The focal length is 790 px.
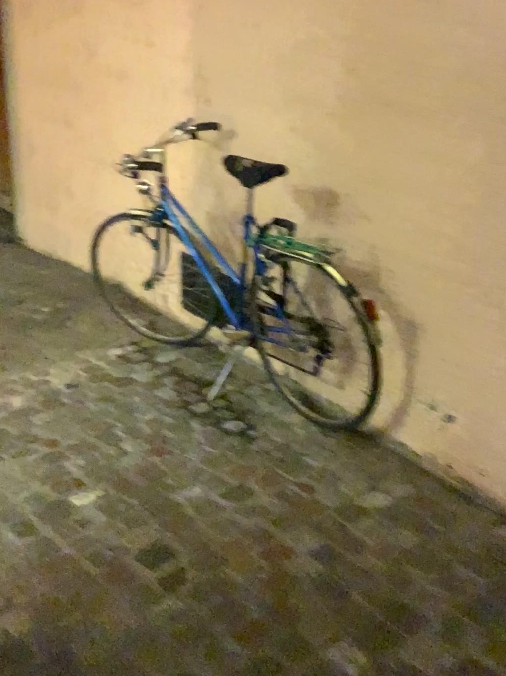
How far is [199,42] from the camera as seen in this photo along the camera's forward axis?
3.39 metres

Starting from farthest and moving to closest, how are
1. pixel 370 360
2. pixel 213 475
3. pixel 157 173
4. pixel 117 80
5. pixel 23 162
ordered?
pixel 23 162 > pixel 117 80 > pixel 157 173 > pixel 370 360 > pixel 213 475

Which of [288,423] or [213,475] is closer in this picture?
[213,475]

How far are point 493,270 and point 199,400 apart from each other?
1314mm

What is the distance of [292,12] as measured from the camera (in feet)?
9.32

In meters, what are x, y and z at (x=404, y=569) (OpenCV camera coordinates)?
(0.40, 0.61, 2.09)

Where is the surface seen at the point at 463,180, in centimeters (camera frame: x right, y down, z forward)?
(61, -46, 228)

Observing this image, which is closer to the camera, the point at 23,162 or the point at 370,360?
the point at 370,360

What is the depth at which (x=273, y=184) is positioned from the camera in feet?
9.85

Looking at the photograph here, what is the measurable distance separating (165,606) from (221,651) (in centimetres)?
21

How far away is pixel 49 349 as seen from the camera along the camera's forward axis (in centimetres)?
365

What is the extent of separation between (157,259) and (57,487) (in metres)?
1.61

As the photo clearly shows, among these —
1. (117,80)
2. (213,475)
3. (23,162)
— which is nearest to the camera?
(213,475)

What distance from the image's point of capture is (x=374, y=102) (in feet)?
8.36

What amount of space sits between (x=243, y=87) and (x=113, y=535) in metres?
1.86

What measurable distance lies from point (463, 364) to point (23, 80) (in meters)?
3.49

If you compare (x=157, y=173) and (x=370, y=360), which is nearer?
(x=370, y=360)

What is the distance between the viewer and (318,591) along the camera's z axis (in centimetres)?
199

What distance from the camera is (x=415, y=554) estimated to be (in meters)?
2.15

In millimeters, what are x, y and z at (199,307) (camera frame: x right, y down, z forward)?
(-263, -148, 3896)

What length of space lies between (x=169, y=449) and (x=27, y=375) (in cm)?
95

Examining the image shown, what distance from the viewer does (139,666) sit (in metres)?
1.74

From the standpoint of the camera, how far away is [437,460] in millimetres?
2577
